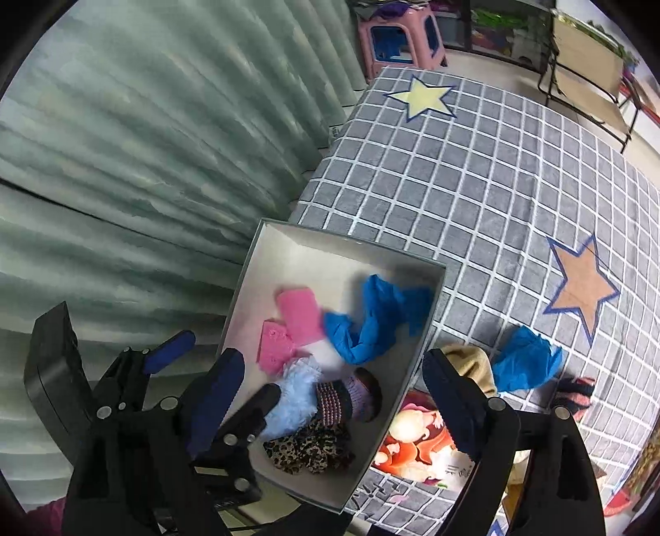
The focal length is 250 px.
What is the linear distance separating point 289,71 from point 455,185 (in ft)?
2.284

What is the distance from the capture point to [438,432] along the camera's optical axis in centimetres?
20.1

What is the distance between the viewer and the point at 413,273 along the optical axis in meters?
0.268

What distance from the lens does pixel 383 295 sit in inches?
10.97

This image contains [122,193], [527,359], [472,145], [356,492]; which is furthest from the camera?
[122,193]

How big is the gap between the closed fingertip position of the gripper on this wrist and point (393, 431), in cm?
15.3

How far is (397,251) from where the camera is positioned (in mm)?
216

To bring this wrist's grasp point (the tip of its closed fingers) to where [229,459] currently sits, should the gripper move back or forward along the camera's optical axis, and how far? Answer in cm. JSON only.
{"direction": "back", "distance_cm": 3.4}

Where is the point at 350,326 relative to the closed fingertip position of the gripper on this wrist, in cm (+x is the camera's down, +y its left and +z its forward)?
(1.7, -2.0, 17.5)

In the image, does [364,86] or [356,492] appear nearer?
[356,492]

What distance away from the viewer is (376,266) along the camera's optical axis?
311 mm

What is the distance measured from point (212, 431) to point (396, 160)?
36.5cm

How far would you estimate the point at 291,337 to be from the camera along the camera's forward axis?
12.06 inches

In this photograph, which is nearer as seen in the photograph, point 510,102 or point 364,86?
point 510,102

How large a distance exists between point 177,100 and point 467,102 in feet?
1.989

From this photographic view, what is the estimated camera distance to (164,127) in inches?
15.76

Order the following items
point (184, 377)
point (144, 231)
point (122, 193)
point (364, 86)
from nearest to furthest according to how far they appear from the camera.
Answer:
1. point (122, 193)
2. point (144, 231)
3. point (184, 377)
4. point (364, 86)

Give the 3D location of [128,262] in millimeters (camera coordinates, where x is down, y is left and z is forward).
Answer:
(-44, 466, 445)

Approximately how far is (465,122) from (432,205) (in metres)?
0.165

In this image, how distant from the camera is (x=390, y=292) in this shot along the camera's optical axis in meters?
0.275

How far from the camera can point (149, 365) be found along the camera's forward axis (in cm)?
15.9

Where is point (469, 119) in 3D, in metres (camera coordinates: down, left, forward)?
(-0.251, -0.213, 0.294)

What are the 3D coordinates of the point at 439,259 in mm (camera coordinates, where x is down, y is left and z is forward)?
(-27, -130, 291)

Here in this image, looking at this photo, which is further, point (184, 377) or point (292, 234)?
point (184, 377)

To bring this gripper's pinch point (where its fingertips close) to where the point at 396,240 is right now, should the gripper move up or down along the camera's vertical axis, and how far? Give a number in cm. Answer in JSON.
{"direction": "up", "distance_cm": 8.8}

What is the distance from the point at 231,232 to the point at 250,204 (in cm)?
12.0

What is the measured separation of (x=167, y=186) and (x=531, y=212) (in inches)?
27.70
